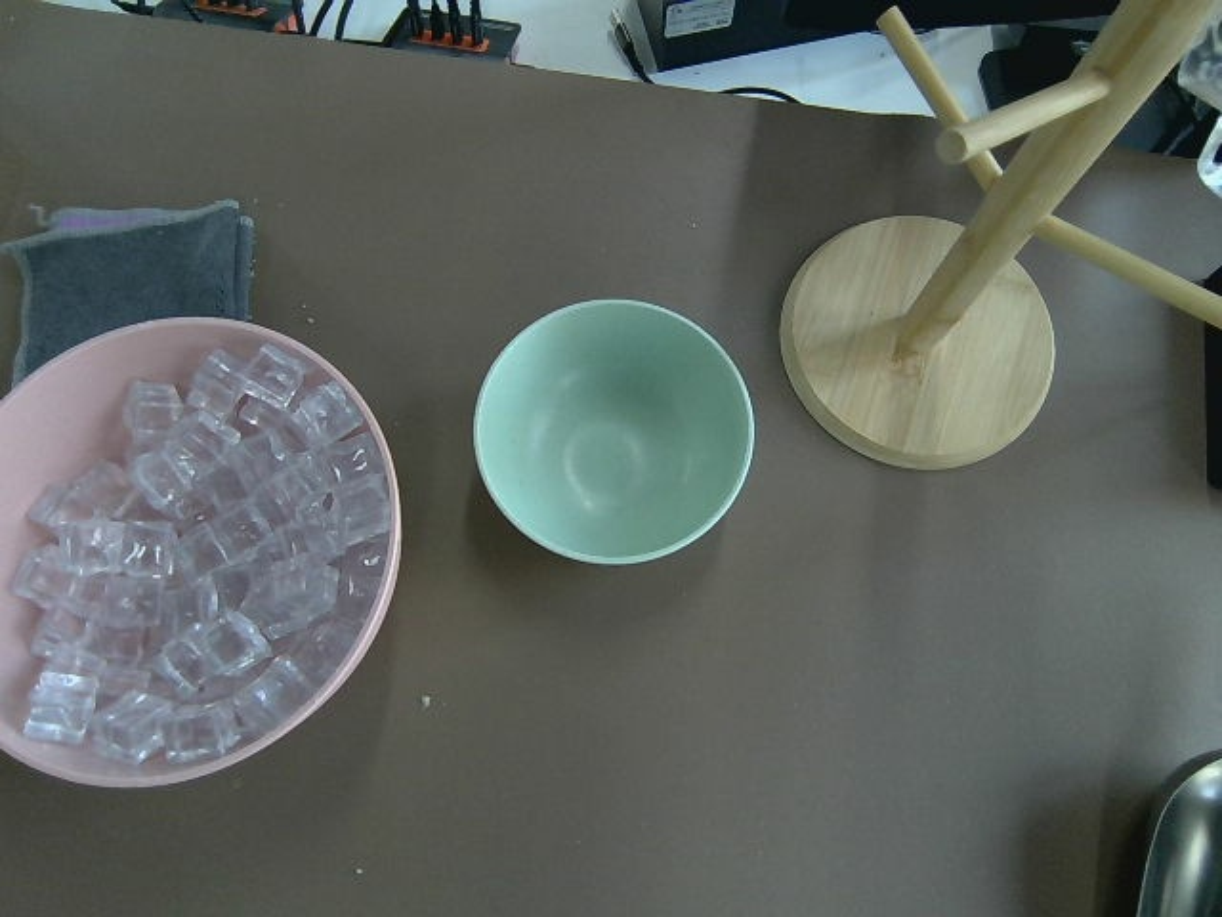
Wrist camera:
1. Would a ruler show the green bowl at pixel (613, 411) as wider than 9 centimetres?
yes
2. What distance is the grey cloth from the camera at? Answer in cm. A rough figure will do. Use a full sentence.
The camera is separated from the grey cloth by 50 centimetres.
